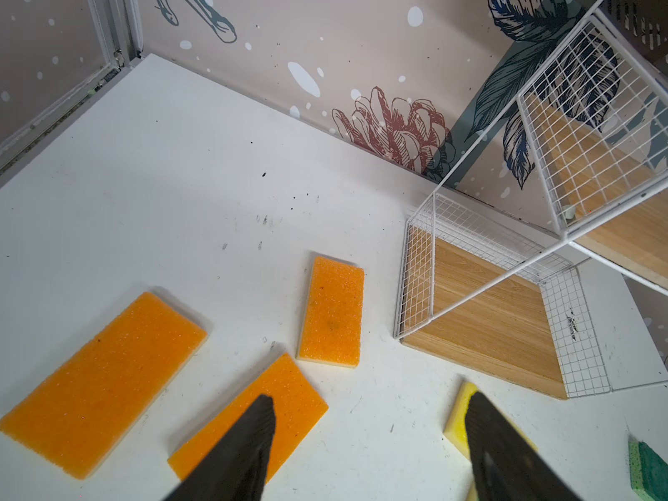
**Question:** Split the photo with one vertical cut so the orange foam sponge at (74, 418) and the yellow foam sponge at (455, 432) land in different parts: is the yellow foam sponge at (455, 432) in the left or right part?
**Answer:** Right

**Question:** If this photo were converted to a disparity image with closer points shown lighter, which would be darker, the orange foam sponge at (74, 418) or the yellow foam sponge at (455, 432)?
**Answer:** The yellow foam sponge

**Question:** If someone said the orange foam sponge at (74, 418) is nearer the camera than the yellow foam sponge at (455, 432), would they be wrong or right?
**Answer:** Right

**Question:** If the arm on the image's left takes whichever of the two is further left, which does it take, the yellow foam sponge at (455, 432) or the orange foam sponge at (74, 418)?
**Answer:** The orange foam sponge

